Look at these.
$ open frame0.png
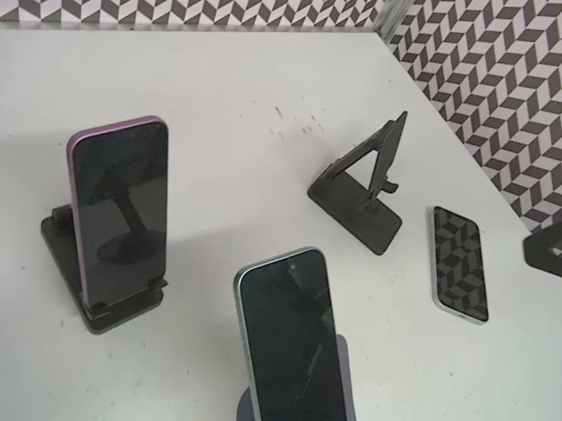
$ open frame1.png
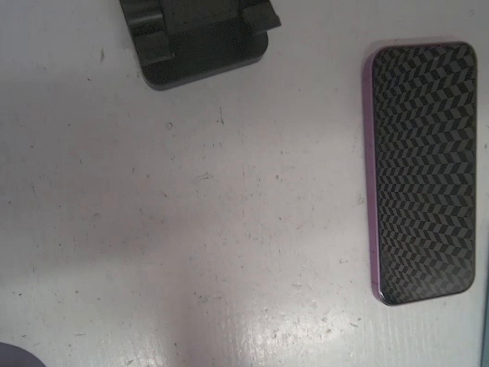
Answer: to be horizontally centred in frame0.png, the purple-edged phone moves right.
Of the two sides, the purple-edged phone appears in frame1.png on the right.
